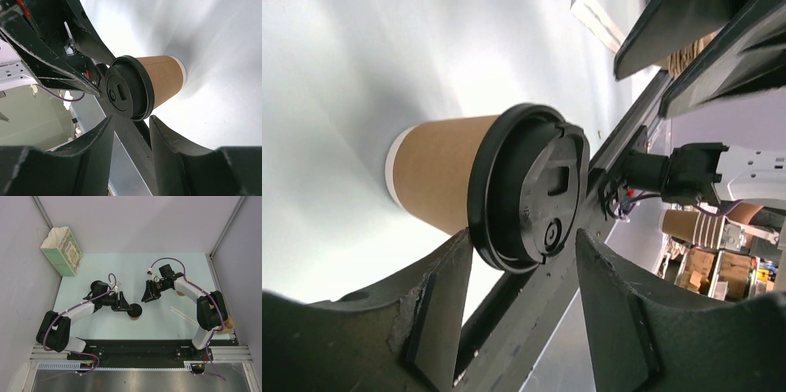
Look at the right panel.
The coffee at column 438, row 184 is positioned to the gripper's left.
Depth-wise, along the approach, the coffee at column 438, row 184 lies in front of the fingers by 27 millimetres.
